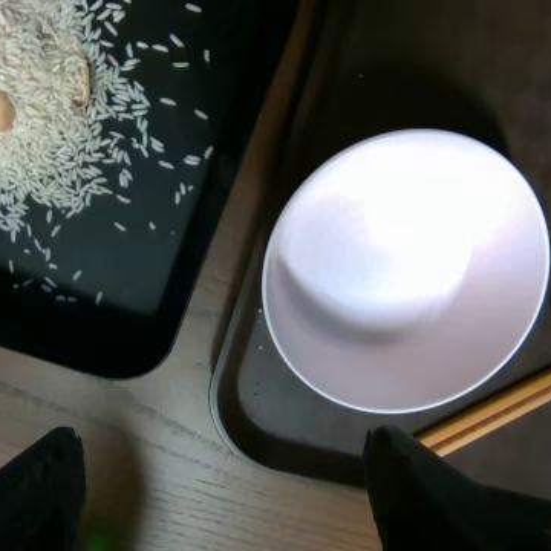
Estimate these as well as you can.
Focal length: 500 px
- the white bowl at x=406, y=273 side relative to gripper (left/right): Right
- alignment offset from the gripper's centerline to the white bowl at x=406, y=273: Right by 9 cm, down by 3 cm
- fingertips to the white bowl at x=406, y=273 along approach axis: 15 cm
